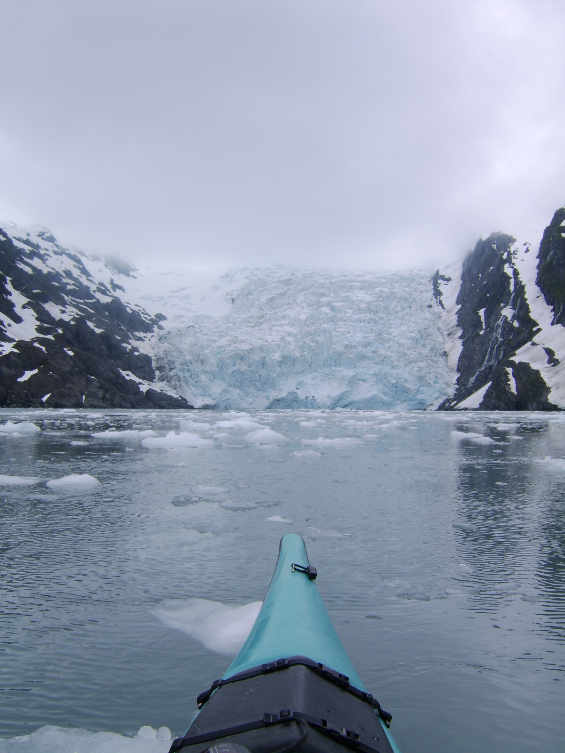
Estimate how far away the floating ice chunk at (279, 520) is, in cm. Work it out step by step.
Endpoints: (267, 518), (293, 522)
Real size ~ 19.1 cm
Size in the image = sqrt((293 - 267)**2 + (522 - 518)**2) = 26 px
Focal length ~ 670 px
Depth = focal length * real size / size in the image = 670 * 19.1 / 26 = 492.2 cm
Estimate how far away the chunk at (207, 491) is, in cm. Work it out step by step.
Endpoints: (190, 488), (227, 492)
Real size ~ 35.6 cm
Size in the image = sqrt((227 - 190)**2 + (492 - 488)**2) = 37 px
Depth = focal length * real size / size in the image = 670 * 35.6 / 37 = 644.6 cm
